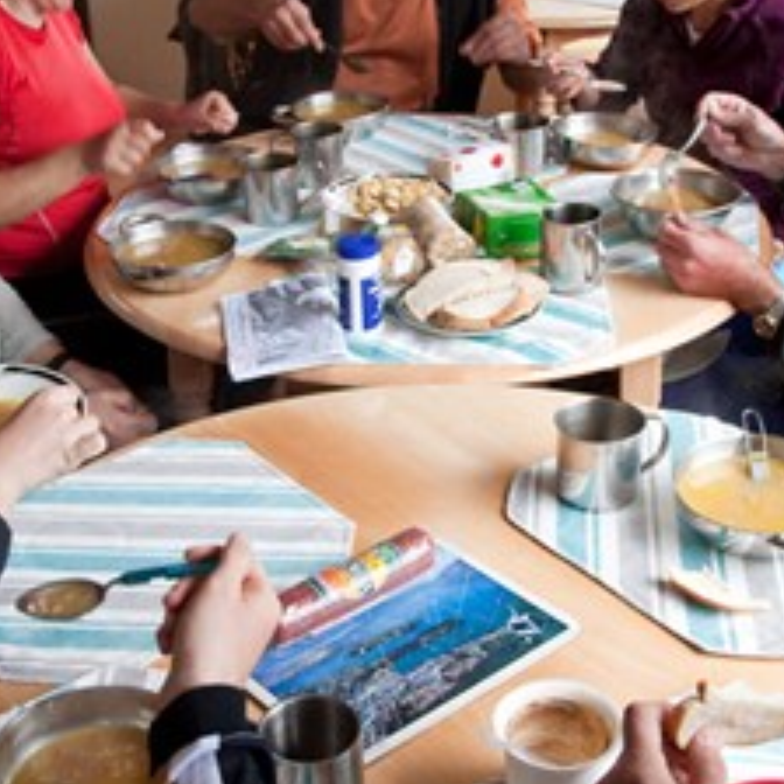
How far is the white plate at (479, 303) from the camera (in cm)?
208.1
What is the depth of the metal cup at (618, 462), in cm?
156.4
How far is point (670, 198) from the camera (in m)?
2.510
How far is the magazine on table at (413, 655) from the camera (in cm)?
135.2
